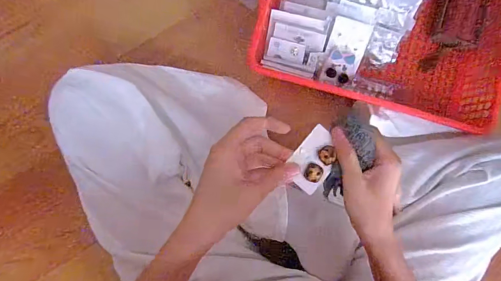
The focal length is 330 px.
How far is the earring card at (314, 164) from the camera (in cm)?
34.5
